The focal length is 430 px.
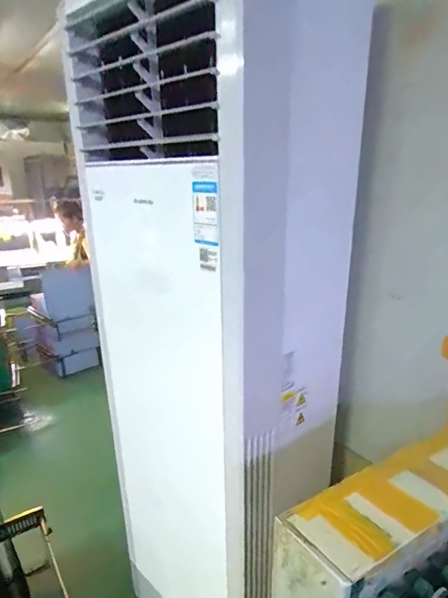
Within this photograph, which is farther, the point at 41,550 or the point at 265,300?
the point at 41,550

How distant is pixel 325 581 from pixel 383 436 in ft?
2.306

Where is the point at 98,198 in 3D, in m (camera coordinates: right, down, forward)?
(-0.312, -0.240, 1.133)

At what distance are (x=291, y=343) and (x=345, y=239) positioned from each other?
0.866ft

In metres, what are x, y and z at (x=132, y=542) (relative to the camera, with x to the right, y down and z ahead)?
(-0.351, 0.936, 1.561)

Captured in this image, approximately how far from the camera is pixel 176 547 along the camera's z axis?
1535 mm

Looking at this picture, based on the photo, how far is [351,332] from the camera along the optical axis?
3.917 feet

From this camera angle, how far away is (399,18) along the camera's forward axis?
92.4 cm

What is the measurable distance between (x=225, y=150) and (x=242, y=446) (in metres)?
0.600

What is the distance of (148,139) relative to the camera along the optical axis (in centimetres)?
97.0

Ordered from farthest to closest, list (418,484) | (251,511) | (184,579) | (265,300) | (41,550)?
(41,550) > (184,579) > (251,511) > (265,300) > (418,484)

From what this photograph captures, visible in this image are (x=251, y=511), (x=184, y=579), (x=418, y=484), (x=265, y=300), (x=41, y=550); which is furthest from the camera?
(x=41, y=550)

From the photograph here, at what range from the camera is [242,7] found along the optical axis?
2.342 ft

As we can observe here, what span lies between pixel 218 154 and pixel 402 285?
0.614 m

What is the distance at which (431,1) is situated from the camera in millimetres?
915

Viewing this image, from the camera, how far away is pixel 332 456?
1.191 m

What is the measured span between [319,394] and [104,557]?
48.70 inches

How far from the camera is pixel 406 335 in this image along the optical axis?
3.737 feet

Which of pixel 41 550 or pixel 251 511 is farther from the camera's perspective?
pixel 41 550

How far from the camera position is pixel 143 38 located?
93.9cm

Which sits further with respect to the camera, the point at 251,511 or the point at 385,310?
the point at 385,310

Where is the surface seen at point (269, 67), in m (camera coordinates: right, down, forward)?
(0.075, -0.371, 0.767)

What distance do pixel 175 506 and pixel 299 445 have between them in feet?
2.302
